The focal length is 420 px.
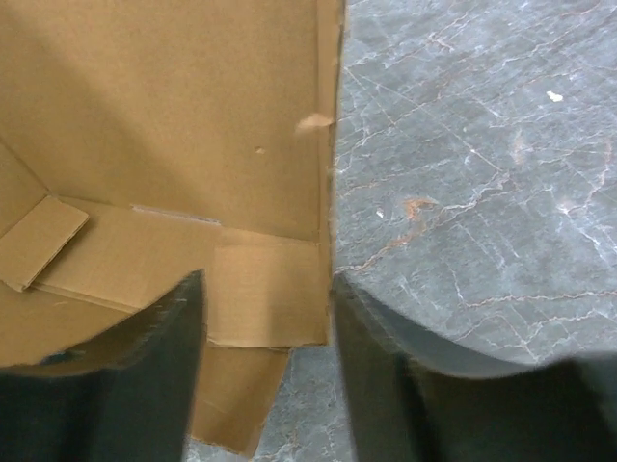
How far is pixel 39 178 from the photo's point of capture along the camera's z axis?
0.24 meters

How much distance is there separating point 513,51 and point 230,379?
11.23 inches

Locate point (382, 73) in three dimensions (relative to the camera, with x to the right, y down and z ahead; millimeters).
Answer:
(51, -110, 296)

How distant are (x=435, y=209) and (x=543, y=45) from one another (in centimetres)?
15.9

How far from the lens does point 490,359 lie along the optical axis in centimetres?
7.9

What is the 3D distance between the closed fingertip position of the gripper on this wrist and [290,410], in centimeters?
8.4

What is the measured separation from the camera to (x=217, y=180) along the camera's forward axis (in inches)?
8.17

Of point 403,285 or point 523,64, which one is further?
point 523,64

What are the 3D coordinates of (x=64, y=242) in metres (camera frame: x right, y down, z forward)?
(-0.142, 0.006, 0.230)

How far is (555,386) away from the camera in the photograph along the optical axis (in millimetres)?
42

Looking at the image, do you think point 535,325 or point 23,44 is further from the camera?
point 535,325

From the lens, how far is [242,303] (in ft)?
0.71

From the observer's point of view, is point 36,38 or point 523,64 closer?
point 36,38

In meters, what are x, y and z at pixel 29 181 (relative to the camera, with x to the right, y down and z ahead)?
(-0.166, -0.030, 0.233)

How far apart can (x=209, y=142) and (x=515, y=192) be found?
0.17 metres

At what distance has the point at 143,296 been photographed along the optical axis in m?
0.22

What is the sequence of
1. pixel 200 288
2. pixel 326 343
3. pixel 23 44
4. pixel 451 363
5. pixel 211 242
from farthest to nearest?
1. pixel 211 242
2. pixel 326 343
3. pixel 23 44
4. pixel 200 288
5. pixel 451 363

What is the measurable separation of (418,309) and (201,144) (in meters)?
0.14

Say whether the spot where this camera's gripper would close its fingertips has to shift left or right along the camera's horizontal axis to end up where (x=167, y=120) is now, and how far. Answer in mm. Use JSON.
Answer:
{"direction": "left", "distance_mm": 48}

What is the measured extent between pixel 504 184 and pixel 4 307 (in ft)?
0.96

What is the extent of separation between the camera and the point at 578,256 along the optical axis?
23.0 cm

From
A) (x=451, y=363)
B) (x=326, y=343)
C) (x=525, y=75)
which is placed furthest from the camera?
(x=525, y=75)

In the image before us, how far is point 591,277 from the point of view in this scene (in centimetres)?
22.5

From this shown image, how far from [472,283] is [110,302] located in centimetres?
19.4

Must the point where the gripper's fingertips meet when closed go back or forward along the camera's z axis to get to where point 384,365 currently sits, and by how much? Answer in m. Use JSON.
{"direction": "back", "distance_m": 0.060}

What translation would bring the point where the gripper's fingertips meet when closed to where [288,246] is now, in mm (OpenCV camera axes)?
(3, -8, 82)

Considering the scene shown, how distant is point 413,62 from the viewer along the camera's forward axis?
0.30 meters
